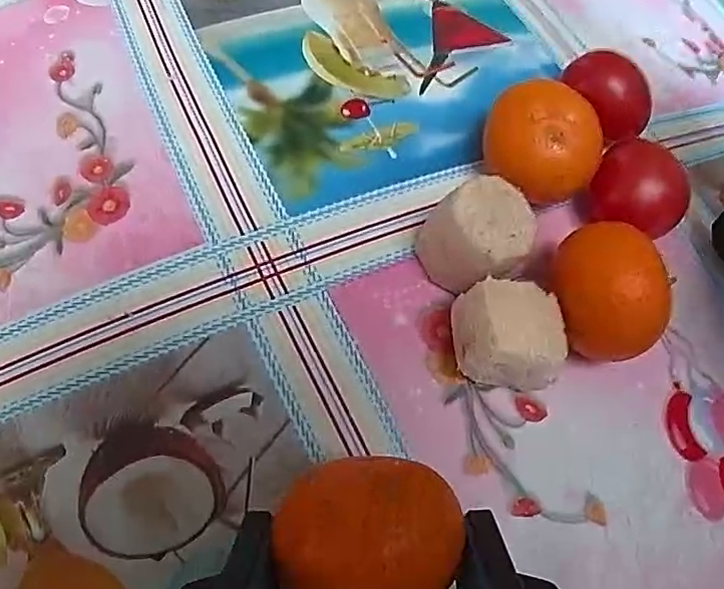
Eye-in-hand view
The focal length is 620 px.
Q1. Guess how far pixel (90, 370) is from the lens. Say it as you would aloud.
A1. Fourteen centimetres.

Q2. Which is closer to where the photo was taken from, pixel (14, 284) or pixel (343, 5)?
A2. Pixel (14, 284).

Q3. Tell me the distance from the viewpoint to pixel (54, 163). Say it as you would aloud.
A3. Sixteen centimetres.

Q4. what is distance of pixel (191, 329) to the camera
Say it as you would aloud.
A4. Fourteen centimetres.

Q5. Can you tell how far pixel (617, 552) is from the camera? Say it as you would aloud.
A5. Fourteen centimetres.

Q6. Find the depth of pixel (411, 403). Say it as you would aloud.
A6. Fifteen centimetres.

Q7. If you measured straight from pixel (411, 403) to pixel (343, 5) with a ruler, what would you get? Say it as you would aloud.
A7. Fifteen centimetres.

